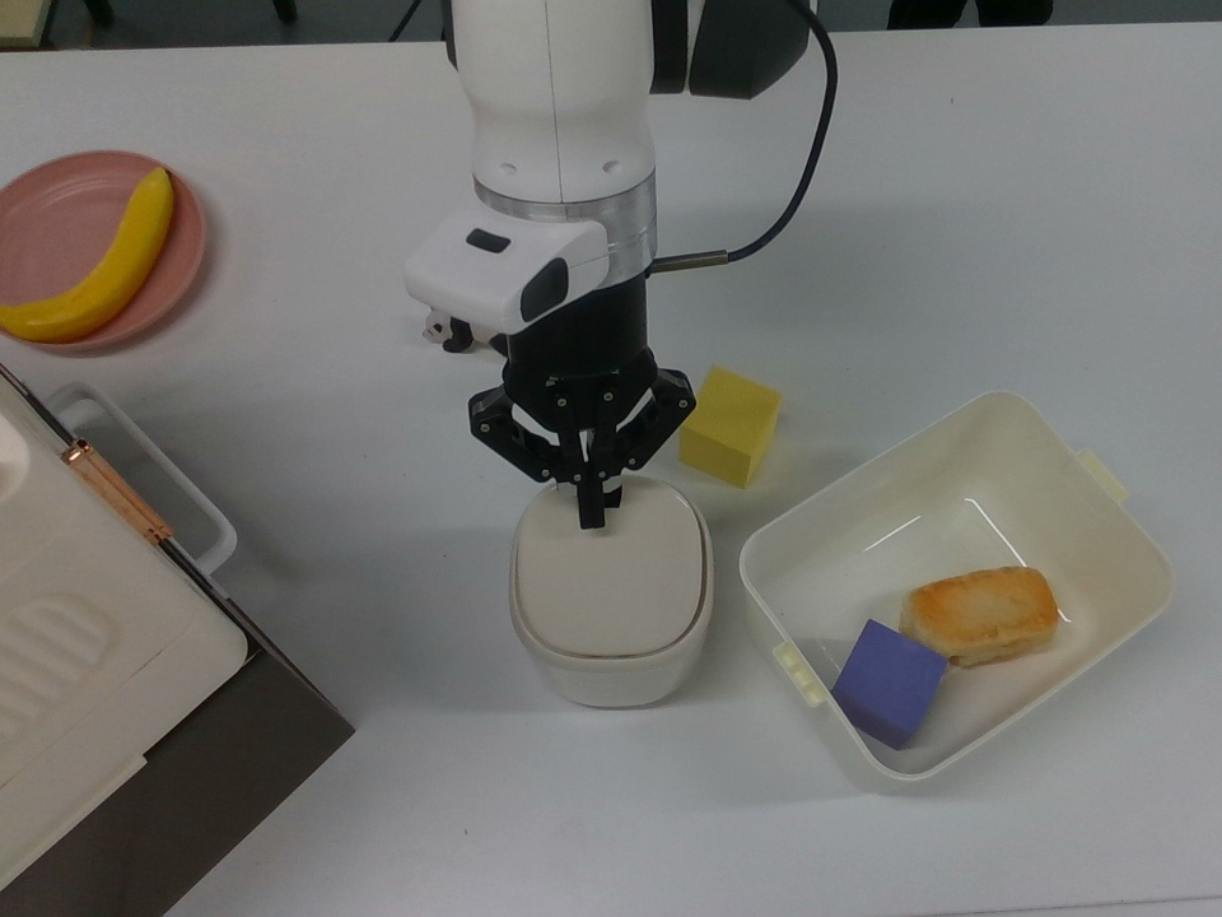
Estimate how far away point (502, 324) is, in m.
0.498
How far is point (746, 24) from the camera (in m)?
0.545
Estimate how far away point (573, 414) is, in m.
0.614
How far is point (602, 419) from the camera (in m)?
0.623
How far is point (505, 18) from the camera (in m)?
0.460
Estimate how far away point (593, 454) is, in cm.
64.3
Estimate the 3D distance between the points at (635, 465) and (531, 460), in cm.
6.0
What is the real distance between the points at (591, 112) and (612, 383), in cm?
16.9
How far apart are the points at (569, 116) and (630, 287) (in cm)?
10.5
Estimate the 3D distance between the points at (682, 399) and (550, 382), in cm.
7.5
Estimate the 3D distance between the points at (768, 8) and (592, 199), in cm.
12.9
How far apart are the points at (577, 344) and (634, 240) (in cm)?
6.2
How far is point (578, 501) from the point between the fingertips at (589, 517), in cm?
2.2
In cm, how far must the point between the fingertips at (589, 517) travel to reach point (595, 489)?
3.4
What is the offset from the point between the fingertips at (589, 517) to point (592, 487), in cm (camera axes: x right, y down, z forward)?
0.4, -1.9, -2.9
